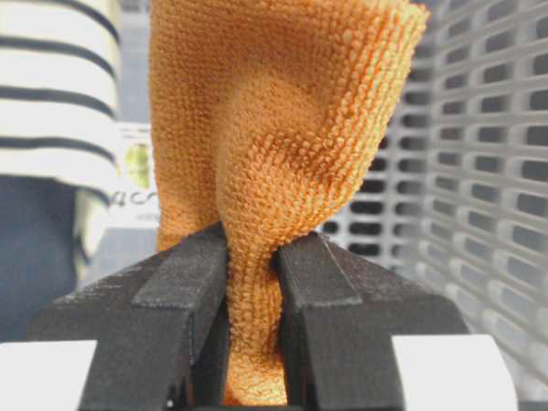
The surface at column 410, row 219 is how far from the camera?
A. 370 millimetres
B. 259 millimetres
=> A
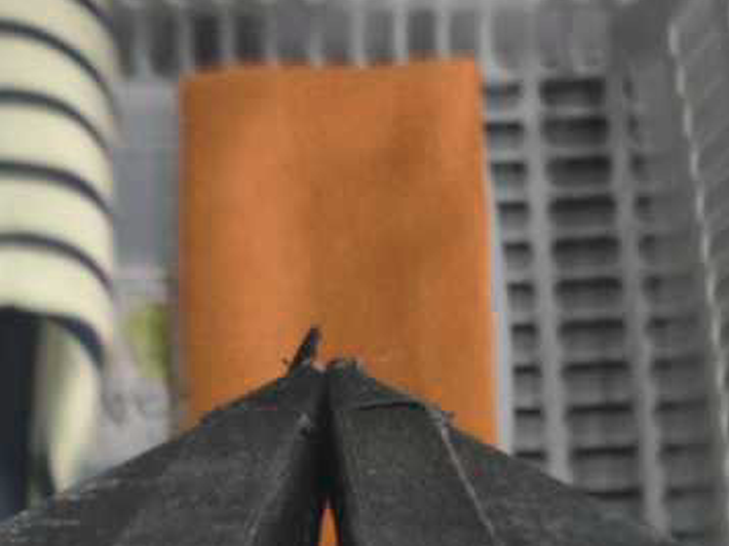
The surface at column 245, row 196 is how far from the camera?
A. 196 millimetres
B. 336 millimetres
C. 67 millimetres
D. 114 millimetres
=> B
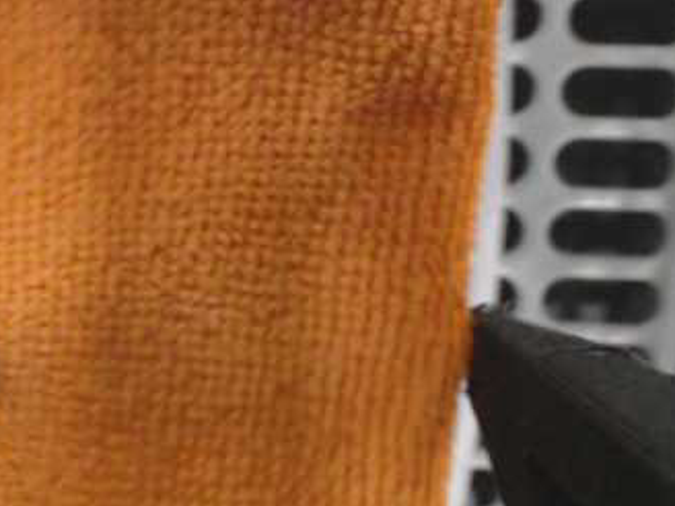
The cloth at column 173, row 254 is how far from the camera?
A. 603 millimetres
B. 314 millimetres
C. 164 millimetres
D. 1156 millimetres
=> C
